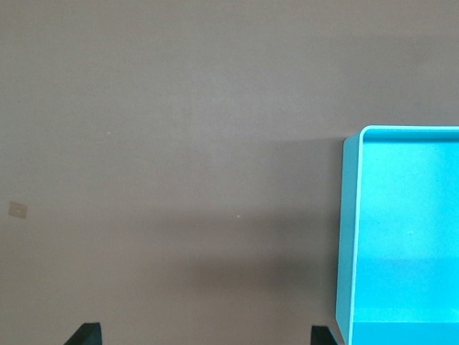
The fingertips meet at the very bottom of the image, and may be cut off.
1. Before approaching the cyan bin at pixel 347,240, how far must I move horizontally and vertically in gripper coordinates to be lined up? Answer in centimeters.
Shift 17.6 cm right and 3.1 cm down.
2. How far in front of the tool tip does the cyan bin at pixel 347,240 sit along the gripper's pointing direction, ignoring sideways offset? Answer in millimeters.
339 mm ahead.
